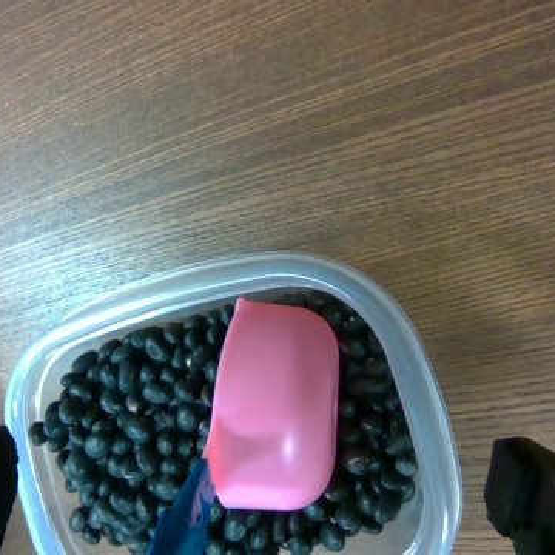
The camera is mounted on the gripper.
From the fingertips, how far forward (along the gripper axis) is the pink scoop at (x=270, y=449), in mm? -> 47 mm
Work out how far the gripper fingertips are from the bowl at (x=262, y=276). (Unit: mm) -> 73 mm
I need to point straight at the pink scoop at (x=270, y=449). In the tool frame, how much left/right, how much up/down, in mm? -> 3 mm to the right and 43 mm down
